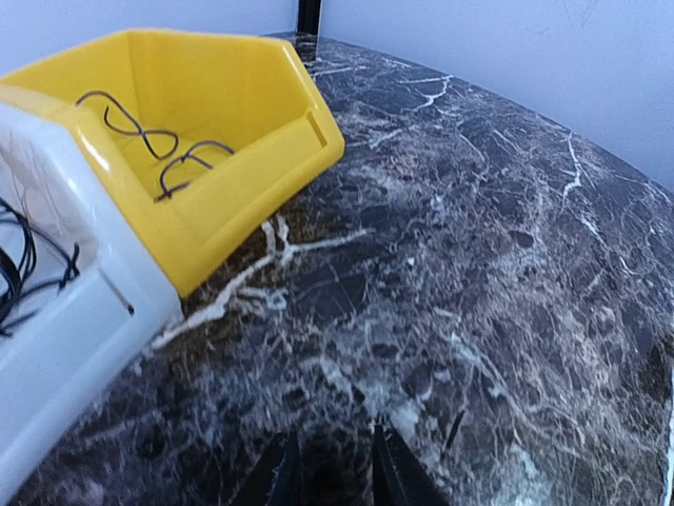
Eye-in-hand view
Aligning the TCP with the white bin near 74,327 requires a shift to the left.
